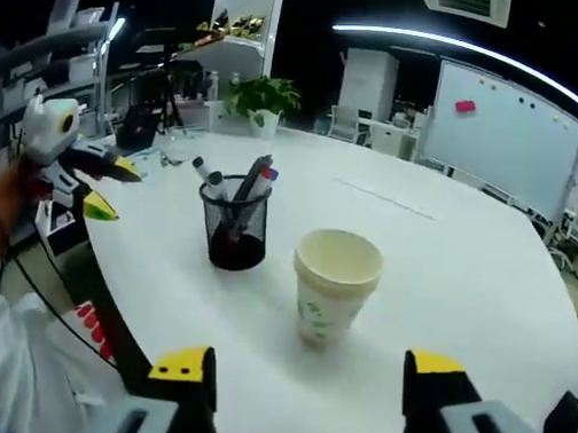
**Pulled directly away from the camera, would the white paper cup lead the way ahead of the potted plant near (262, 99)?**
no

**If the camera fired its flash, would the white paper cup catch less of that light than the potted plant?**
no

